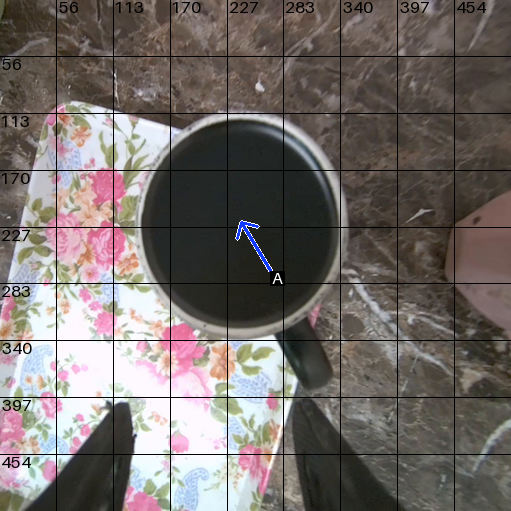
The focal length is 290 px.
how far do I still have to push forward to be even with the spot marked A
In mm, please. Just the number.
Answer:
40
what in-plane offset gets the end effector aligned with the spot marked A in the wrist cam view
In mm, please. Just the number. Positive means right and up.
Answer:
(+12, +48)
